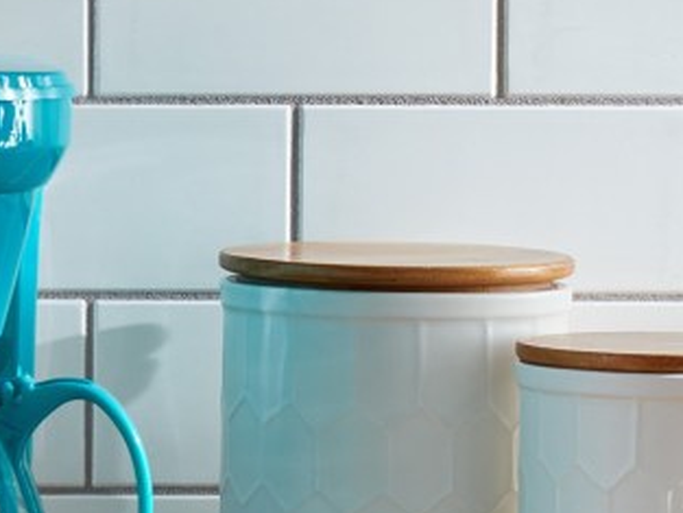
Work out how long the wooden canister lid at x=400, y=267 is.
a. 13cm
b. 24cm
c. 47cm
Answer:
a. 13cm
How far off is the white ceramic canister at x=372, y=461 from the wooden canister lid at x=400, y=267?
a. 15cm
b. 32cm
c. 7cm
d. 67cm
Answer:
c. 7cm
